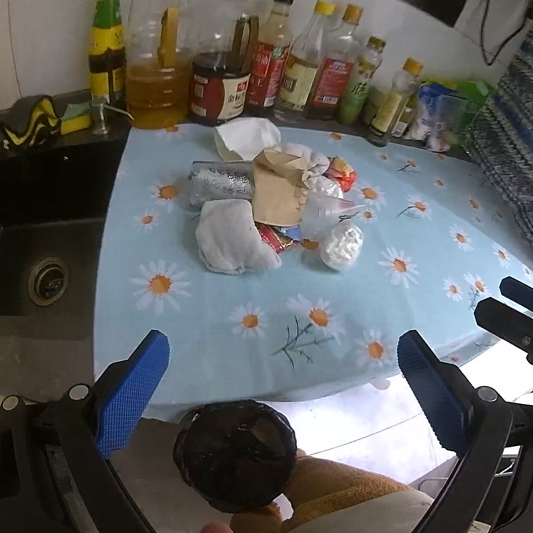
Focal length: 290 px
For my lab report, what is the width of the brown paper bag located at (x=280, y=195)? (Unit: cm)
I'd estimate 5.8 centimetres.
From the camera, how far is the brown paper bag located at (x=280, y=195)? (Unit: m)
0.308 metres from the camera.
